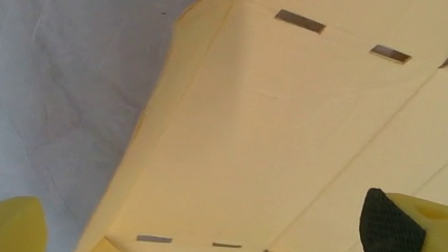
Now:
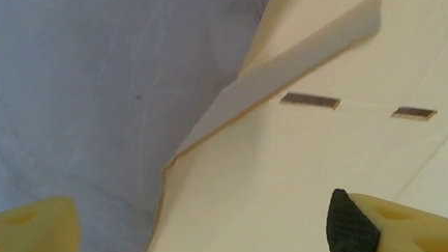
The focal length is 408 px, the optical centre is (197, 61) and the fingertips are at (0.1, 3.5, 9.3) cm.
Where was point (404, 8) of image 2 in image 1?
out of view
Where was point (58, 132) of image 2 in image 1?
[94, 36]
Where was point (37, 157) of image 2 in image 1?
[75, 56]
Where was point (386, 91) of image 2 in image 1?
[367, 26]
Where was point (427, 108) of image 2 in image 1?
[403, 52]
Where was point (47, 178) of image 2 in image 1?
[79, 77]
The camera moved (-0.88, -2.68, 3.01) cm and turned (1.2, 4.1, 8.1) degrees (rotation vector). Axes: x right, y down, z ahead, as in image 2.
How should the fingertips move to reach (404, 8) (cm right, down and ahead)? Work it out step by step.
In image 1: out of view, so can't triangulate
Estimated depth ≈ 10.7 cm
Right of the camera = (x − centre x) × depth / focal length = (404 − 197) × 10.7 / 408 = 5.4 cm
Down from the camera = (y − centre y) × depth / focal length = (8 − 61) × 10.7 / 408 = -1.4 cm
From the fingertips = (right, down, depth) − fingertips = (5.4, -1.4, 10.7) − (0.1, 3.5, 9.3) = (5.3, -4.9, 1.4) cm
Would closing now pinch that exact spot? no
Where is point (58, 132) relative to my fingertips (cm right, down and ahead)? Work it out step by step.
In image 1: (94, 36)
Lens distortion: small
With the camera's turn undone = (94, 36) rotated by (-1.2, -4.1, -8.1) degrees = (61, 61)
Parallax in y = 61 − 132 = -71 px
Pixels from centre = 61 − 61 = 0 px
Depth = (focal length × move down − pixels from centre × move ahead) / parallax = (408 × (-2.68) − 0 × 3.01) / (-71) = (-1093.44 − 0) / (-71) = -1093.44 / (-71) = 15.4 cm
Right of the camera = (x − centre x) × depth / focal length = (58 − 197) × 15.4 / 408 = -5.2 cm
Down from the camera = (y − centre y) × depth / focal length = (132 − 61) × 15.4 / 408 = 2.7 cm
From the fingertips = (right, down, depth) − fingertips = (-5.2, 2.7, 15.4) − (0.1, 3.5, 9.3) = (-5.3, -0.8, 6.1) cm
Would closing now pinch that exact spot? no
